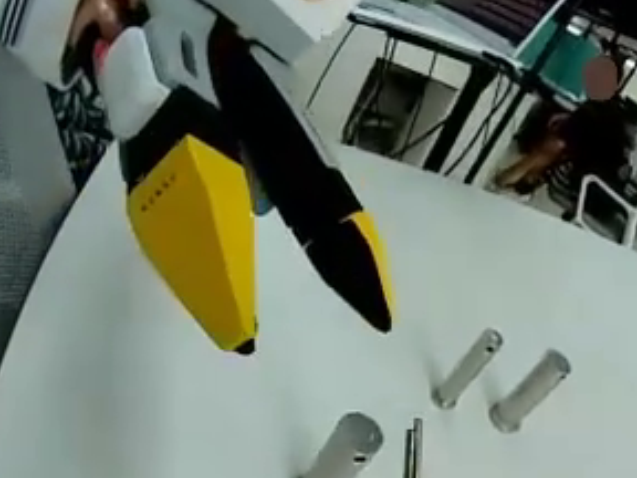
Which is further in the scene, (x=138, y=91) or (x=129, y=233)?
(x=129, y=233)

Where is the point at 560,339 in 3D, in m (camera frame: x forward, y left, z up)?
(0.389, -0.226, -0.091)

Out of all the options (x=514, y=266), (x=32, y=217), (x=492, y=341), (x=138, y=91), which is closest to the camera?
(x=138, y=91)

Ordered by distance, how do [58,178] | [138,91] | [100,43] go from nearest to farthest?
[138,91], [100,43], [58,178]

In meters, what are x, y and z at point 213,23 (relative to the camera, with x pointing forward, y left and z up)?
(0.157, 0.040, 0.080)

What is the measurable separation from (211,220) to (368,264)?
0.08 meters

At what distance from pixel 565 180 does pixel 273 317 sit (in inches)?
86.25

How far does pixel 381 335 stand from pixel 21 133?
0.29m

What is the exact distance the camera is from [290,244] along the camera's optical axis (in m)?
0.36

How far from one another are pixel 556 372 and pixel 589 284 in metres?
0.34

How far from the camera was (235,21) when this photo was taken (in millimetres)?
166

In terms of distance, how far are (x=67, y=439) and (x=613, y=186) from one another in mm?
2324

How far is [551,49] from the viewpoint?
5.133 feet

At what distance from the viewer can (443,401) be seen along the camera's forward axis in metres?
0.28

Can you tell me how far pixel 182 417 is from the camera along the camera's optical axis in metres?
0.22

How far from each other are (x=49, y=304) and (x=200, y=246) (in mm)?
185

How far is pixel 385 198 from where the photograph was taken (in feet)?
1.61

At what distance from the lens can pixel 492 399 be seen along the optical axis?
0.30m

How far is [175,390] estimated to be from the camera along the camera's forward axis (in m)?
0.23

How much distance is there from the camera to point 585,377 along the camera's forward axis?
35.3 centimetres

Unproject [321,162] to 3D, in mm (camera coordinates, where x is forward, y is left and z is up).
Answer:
(182, -1, 30)

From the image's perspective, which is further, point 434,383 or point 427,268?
point 427,268
